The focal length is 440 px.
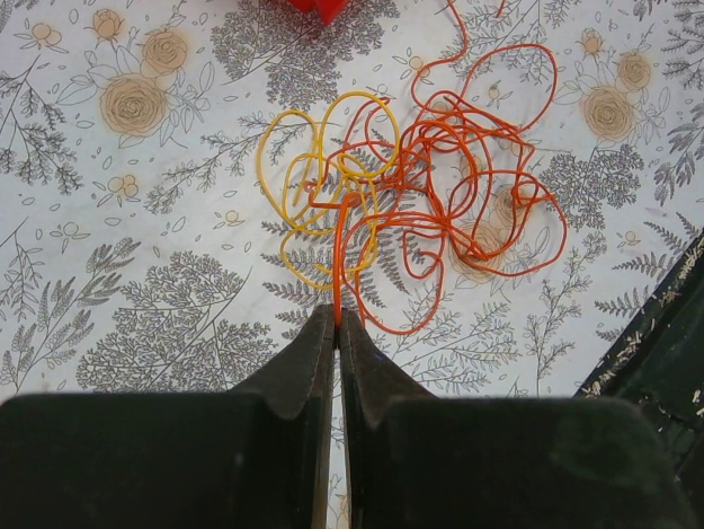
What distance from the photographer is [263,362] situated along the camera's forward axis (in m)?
0.266

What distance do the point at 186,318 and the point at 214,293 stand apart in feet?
0.072

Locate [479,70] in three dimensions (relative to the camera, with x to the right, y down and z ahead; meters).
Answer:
(0.089, -0.136, 0.310)

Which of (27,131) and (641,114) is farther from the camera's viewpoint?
(641,114)

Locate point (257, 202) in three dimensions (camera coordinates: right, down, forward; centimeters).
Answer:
(-5.9, -3.9, 27.6)

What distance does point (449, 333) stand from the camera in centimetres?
28.6

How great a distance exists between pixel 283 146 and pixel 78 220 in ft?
0.431

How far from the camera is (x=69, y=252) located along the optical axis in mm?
255

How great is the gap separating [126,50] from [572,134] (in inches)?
12.02

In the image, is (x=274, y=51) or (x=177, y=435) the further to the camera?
(x=274, y=51)

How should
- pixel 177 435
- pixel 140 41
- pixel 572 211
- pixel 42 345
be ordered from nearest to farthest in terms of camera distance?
pixel 177 435
pixel 42 345
pixel 140 41
pixel 572 211

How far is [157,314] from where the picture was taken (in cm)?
25.9

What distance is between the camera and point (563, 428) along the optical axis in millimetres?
33

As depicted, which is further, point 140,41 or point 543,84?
point 543,84

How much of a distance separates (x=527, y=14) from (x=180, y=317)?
0.320 meters

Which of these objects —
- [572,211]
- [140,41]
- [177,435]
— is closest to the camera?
[177,435]

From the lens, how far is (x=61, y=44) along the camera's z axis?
0.267 metres

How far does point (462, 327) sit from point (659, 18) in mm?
285

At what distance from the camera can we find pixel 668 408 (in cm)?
30.8

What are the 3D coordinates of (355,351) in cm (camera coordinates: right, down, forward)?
(0.1, 2.0, 10.2)

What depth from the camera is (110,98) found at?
0.880 feet

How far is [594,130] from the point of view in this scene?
319mm
